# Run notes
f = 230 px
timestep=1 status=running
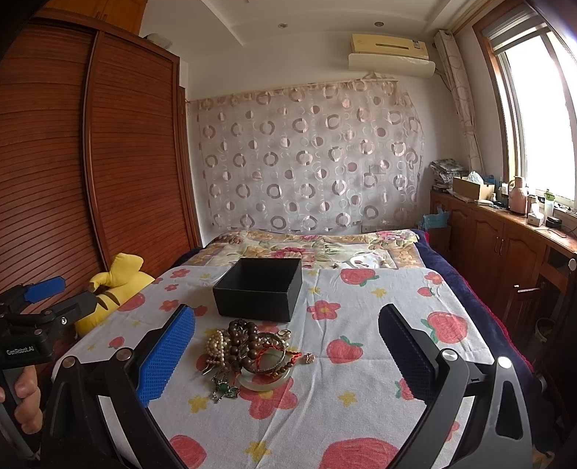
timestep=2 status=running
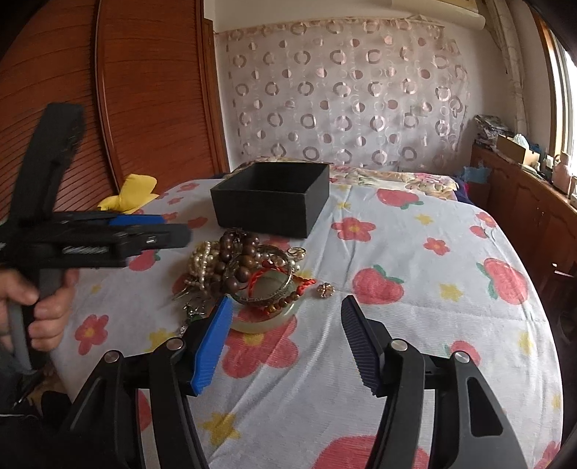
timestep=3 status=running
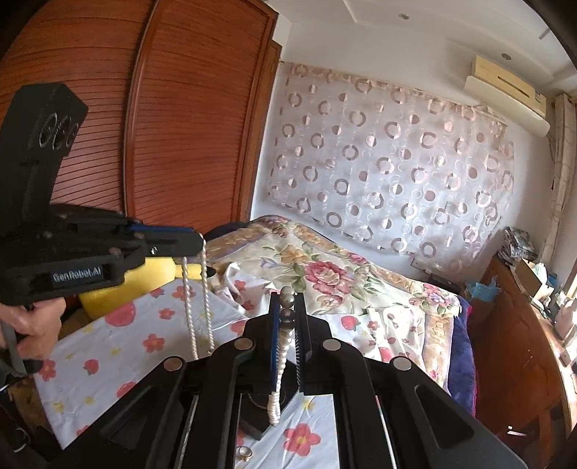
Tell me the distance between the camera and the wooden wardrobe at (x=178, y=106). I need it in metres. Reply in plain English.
0.75 m, roughly.
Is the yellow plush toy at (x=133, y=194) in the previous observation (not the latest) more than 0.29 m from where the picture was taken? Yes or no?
yes
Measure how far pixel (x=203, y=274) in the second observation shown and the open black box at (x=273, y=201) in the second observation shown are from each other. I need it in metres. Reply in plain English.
0.11 m
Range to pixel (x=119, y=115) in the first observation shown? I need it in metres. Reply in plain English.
It's about 0.75 m away.
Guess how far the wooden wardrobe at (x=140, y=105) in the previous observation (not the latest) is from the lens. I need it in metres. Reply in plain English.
0.73 m from the camera.
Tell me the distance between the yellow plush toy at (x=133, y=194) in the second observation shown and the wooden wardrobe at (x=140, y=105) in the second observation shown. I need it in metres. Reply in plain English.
~0.48 m
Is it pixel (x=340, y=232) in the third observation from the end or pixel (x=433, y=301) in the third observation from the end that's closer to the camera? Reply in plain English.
Pixel (x=433, y=301) in the third observation from the end is closer to the camera.
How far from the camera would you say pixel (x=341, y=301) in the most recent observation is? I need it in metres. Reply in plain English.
About 0.96 m from the camera.
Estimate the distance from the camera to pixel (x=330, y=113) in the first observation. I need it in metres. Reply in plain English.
1.91 m or so.
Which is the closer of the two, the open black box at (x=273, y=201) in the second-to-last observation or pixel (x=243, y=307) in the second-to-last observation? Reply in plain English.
I'd say pixel (x=243, y=307) in the second-to-last observation.
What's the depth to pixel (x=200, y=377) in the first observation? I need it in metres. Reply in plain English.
Its depth is about 0.23 m.
